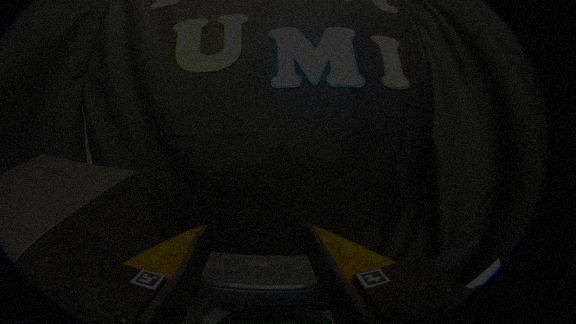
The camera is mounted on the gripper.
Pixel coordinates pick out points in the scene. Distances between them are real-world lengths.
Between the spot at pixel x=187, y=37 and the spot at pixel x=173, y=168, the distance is 0.655 m.
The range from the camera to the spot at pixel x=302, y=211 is 0.811 m.
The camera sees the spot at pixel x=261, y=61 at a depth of 0.641 m.
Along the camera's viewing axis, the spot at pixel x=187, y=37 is 0.562 m out.
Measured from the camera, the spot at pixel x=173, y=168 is 0.713 m away.
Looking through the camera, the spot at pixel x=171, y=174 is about 0.716 m away.
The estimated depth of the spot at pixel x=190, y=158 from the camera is 0.711 m.
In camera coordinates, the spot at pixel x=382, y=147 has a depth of 0.785 m.
